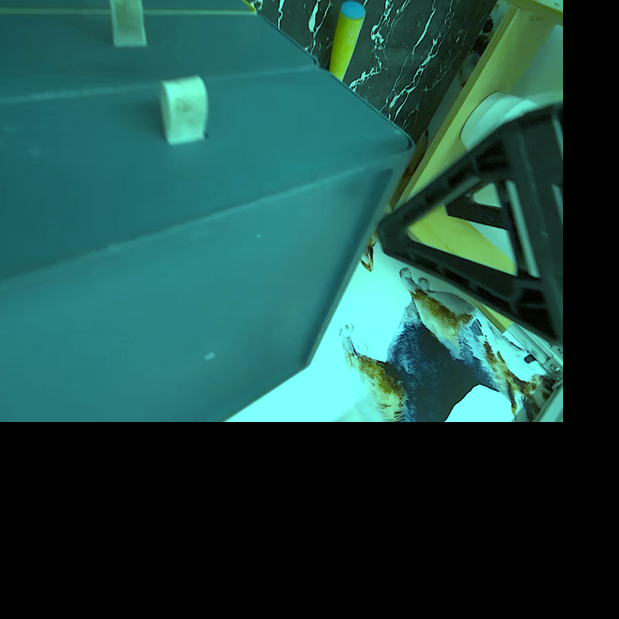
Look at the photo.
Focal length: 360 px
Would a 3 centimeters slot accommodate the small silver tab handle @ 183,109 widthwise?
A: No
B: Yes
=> B
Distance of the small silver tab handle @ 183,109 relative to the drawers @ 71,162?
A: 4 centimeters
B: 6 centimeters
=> A
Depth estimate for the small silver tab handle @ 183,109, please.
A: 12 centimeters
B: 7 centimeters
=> A
